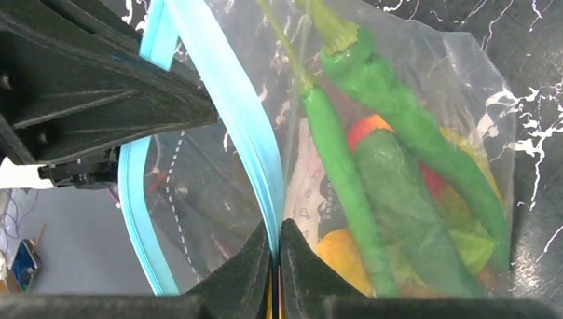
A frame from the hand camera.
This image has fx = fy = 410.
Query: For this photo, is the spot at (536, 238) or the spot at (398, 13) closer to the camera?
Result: spot at (536, 238)
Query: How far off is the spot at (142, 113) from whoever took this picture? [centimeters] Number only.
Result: 17.2
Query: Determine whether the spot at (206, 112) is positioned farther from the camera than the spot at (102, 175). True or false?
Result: false
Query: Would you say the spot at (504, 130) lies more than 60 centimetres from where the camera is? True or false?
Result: false
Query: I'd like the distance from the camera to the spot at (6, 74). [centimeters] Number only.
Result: 14.5
